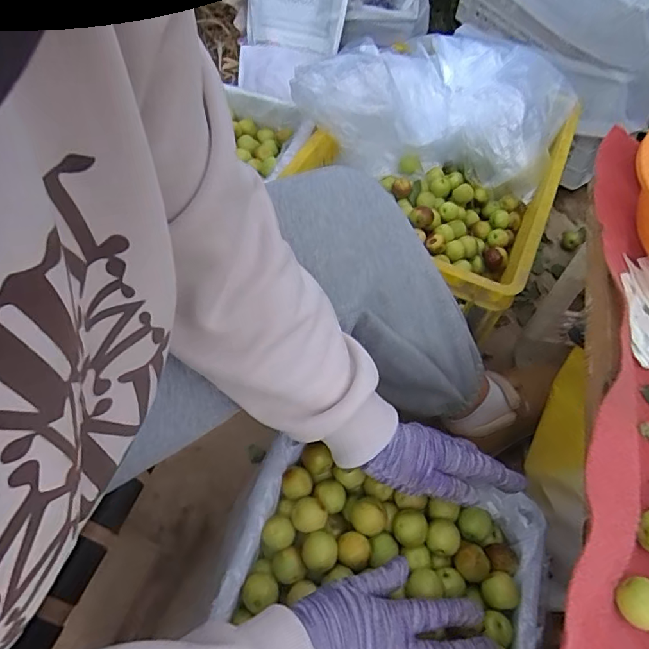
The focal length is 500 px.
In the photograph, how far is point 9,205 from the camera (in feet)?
0.57

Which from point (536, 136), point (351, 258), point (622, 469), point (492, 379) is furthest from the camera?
point (536, 136)

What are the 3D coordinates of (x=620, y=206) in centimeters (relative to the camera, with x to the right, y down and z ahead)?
(33.3, -13.2, 56.3)

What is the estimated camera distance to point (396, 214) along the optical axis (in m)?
0.51

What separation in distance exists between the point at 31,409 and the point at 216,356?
0.21 metres

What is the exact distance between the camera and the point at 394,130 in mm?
748

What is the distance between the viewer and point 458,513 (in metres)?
0.52

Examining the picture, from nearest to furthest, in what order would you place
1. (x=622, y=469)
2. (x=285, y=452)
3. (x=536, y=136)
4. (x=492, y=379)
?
(x=622, y=469) → (x=285, y=452) → (x=492, y=379) → (x=536, y=136)

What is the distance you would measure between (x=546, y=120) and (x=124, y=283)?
2.747 ft

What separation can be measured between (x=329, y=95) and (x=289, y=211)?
1.255 ft

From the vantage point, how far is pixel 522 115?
78.2cm

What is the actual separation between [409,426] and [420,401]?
0.501 feet

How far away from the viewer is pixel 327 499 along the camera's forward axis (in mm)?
506

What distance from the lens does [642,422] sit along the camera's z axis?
1.437 ft

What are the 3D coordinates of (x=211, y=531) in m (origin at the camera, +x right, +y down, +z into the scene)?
(-0.155, 0.286, 0.690)

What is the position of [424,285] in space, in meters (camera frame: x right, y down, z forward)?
(0.108, -0.042, 0.537)

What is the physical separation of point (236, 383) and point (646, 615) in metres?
0.34

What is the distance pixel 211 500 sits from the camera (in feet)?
2.36

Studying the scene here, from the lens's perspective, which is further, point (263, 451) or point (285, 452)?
point (263, 451)

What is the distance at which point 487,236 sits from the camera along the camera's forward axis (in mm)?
818

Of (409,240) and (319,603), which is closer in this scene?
(319,603)

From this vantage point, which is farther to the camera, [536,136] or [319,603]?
[536,136]

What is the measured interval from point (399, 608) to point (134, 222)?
35.0 cm
